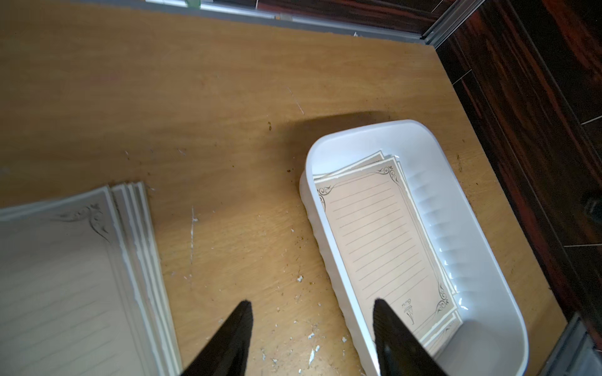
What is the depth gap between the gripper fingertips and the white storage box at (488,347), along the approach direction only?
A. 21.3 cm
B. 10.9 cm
B. 10.9 cm
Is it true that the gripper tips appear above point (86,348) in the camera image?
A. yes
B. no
A. yes
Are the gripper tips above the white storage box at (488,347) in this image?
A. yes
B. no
A. yes
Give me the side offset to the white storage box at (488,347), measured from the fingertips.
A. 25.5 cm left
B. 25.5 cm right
B. 25.5 cm right
